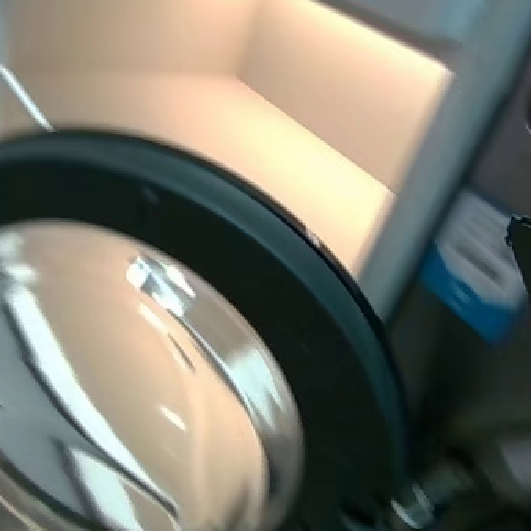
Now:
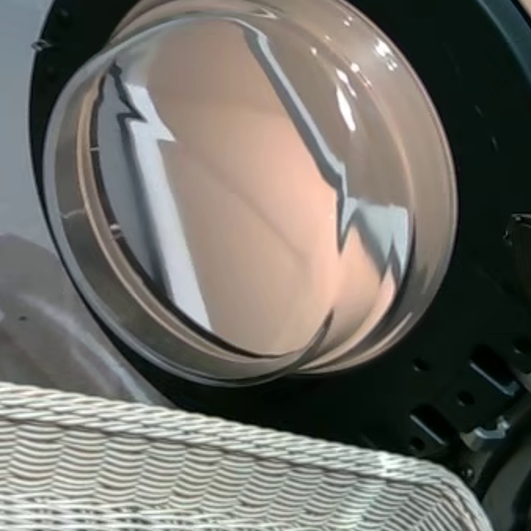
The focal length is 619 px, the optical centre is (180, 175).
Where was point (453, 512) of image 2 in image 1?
out of view
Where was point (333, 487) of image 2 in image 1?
out of view
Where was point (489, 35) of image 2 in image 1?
[279, 271]
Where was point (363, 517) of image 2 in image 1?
out of view
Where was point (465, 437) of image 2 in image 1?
out of view
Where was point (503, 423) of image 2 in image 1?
out of view
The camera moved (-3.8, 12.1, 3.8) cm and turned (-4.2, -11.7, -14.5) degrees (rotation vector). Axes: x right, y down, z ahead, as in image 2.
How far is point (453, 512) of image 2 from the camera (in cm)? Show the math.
Match in image 1: out of view, so can't triangulate
Depth by eye ≈ 39.3 cm
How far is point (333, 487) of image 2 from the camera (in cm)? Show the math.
Match in image 1: out of view, so can't triangulate
Depth by eye ≈ 36.0 cm
